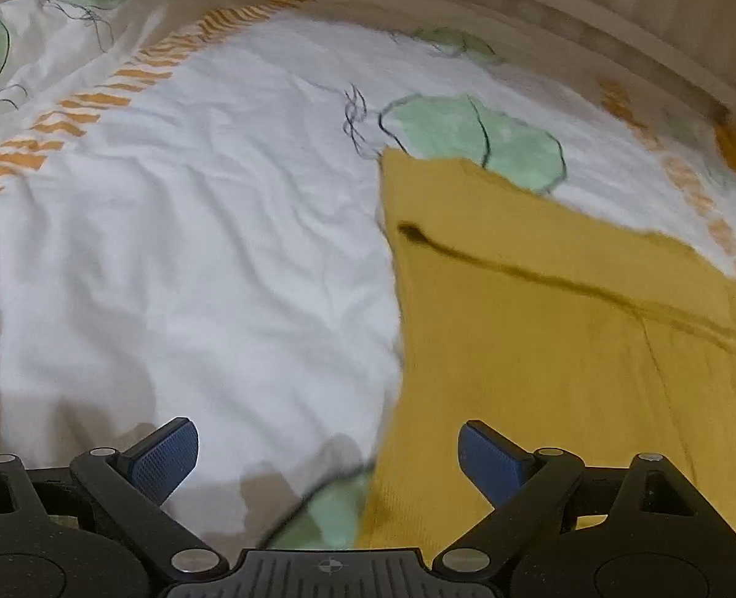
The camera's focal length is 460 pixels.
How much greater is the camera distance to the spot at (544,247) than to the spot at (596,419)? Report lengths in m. 0.114m
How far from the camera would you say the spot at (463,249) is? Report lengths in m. 0.304m
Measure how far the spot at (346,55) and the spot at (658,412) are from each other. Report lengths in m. 0.616m
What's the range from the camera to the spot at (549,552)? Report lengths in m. 0.060m
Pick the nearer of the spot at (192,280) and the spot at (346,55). The spot at (192,280)
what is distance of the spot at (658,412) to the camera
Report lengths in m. 0.235m
